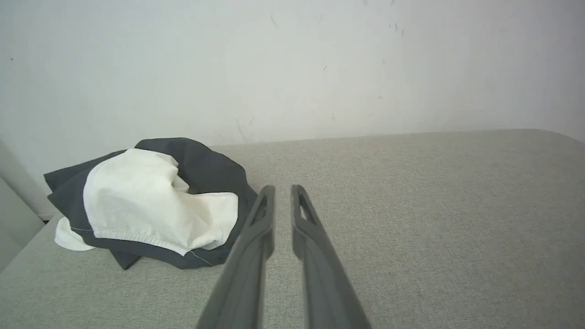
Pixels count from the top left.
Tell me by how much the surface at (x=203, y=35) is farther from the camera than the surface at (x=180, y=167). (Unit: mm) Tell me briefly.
Roughly 160 mm.
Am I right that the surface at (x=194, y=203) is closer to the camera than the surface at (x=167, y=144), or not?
yes
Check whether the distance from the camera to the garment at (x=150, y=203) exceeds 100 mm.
yes
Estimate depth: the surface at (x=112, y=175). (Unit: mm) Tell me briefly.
239 mm.
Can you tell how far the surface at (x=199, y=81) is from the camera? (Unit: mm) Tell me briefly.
Around 546 mm.
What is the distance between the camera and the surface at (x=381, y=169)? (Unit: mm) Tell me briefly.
368 mm or so.
